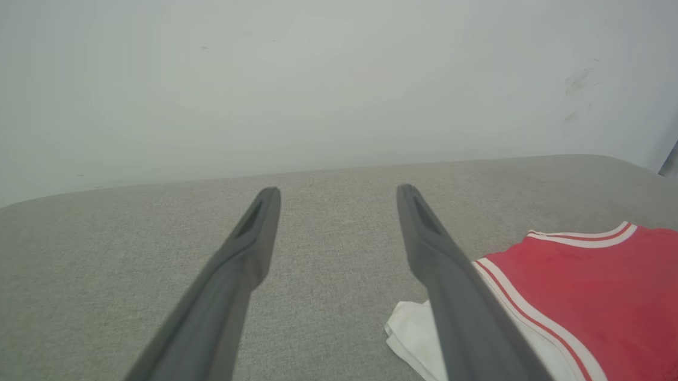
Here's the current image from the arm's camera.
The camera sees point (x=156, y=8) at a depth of 17.7 in.
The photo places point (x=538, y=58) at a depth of 24.5 in.
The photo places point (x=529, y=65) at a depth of 24.6 in.
